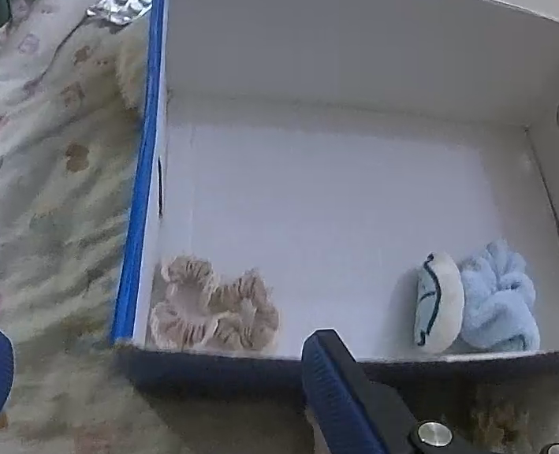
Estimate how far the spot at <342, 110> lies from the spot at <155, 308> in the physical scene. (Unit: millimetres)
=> 213
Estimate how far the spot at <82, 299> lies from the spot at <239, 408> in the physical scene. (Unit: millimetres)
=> 114
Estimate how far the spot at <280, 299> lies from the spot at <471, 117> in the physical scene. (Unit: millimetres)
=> 238
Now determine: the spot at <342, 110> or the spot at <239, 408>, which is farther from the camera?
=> spot at <342, 110>
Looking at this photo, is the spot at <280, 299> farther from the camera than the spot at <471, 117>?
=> No.
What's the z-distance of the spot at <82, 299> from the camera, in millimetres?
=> 273
